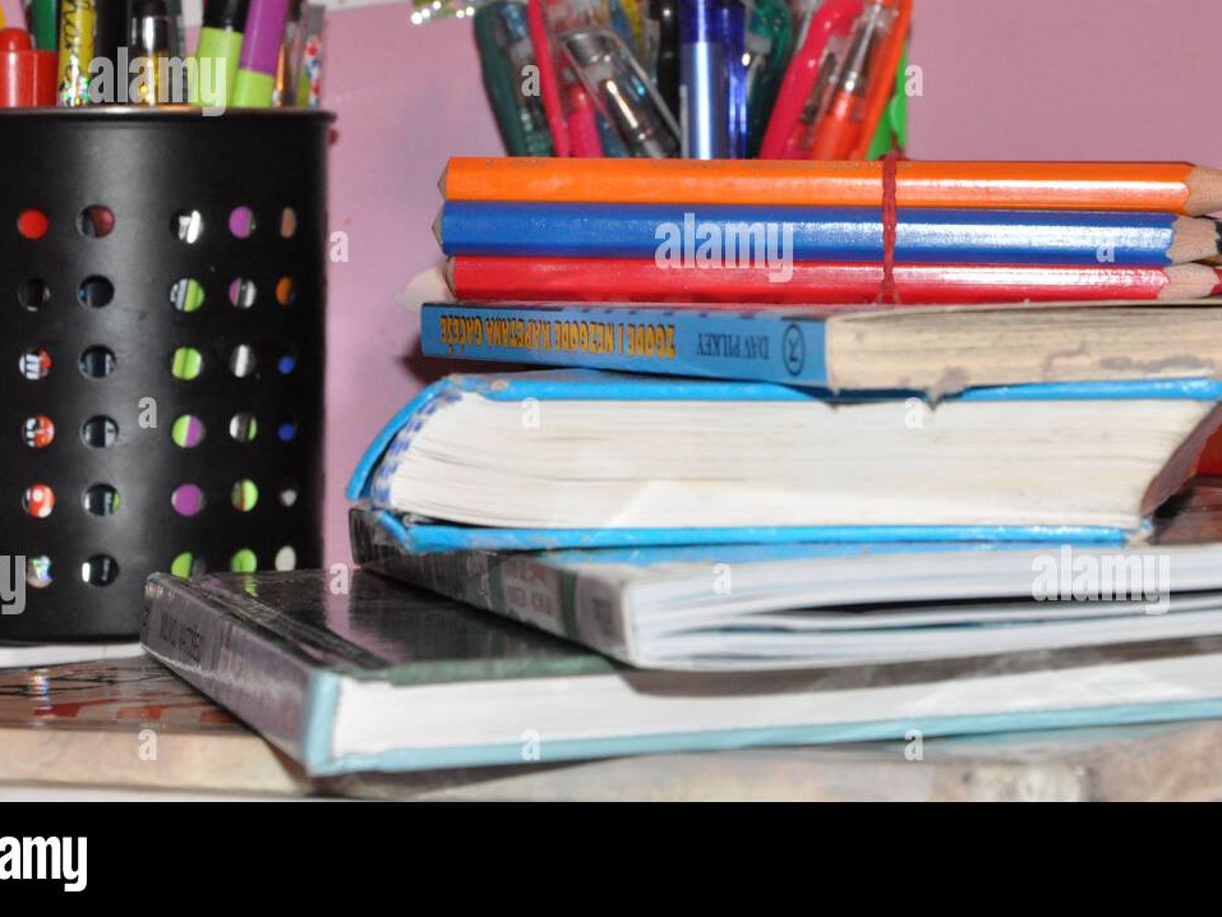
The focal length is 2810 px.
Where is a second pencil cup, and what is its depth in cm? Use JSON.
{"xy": [110, 359], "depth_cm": 63.0}
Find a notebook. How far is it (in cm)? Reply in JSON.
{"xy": [788, 456], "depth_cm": 52.2}
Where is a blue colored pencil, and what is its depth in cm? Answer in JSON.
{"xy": [835, 233], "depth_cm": 57.0}
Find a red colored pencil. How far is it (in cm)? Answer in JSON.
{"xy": [819, 281], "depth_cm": 57.3}
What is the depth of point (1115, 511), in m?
0.51
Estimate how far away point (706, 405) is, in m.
0.53
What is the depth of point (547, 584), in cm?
50.8
